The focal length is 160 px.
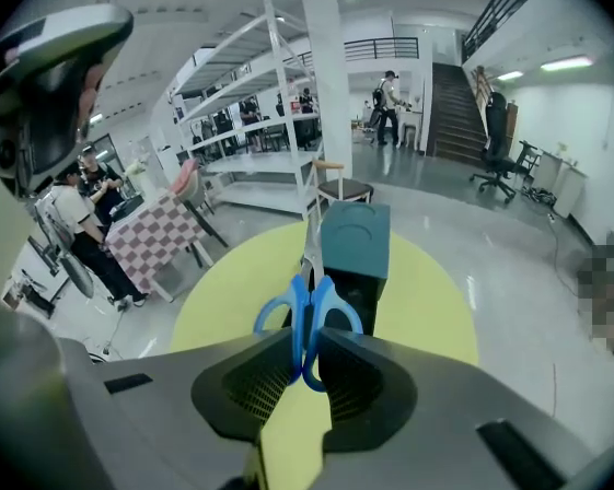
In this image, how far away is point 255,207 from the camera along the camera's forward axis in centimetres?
213.5

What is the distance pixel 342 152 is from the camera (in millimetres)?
1481

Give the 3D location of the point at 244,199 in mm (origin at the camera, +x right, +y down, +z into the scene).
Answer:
(-830, -603, 2074)

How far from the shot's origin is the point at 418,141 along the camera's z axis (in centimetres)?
238.0

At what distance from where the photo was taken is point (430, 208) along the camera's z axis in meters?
1.393

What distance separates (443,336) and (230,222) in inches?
85.21

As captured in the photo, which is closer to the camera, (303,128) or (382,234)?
(382,234)

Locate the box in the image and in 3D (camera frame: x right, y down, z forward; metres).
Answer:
(352, 242), at (0.081, -0.005, 0.282)

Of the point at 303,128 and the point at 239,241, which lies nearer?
the point at 239,241

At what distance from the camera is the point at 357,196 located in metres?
1.190

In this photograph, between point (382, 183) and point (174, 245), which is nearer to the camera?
point (174, 245)

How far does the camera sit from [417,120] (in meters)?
2.232

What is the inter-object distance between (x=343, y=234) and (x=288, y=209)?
1469 mm

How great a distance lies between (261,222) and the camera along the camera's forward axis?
1835 millimetres

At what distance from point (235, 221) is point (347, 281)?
197.5cm

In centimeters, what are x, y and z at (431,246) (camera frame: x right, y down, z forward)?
(100.8, 1.3, 113.5)

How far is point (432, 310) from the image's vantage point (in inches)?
9.54

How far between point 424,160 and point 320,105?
6.320 ft

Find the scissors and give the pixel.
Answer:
[304,294]
